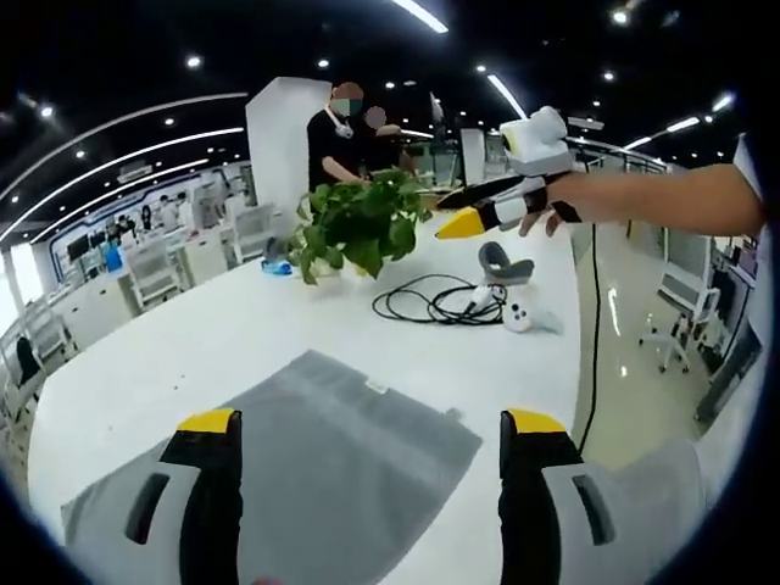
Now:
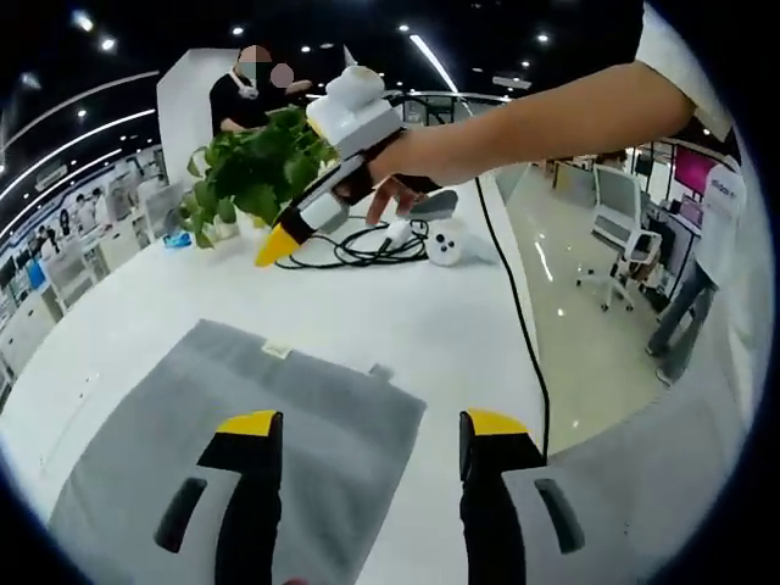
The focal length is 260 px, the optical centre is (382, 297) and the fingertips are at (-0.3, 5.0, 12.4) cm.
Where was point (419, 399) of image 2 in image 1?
[478, 436]
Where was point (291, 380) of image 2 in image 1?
[386, 411]
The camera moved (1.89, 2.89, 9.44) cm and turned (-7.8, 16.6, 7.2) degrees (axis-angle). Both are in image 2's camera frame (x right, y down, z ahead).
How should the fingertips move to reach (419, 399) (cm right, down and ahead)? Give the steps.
Same point in image 1: (478, 436)
Lens distortion: too large to triangulate
Depth: about 23.1 cm
Right of the camera: about 3.5 cm
Down from the camera: about 9.7 cm
Offset = (right, down, depth) - fingertips = (3.5, 9.7, 23.1) - (-0.3, 5.0, 12.4) = (3.8, 4.7, 10.7) cm
Is that point where the fingertips would close? no
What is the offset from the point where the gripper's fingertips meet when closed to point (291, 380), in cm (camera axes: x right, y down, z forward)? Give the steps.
Same point in image 1: (386, 411)
Lens distortion: too large to triangulate
Depth: about 25.2 cm
Right of the camera: about -9.5 cm
Down from the camera: about 8.8 cm
Offset = (right, down, depth) - fingertips = (-9.5, 8.8, 25.2) - (-0.3, 5.0, 12.4) = (-9.2, 3.8, 12.8) cm
Is that point where the fingertips would close? no
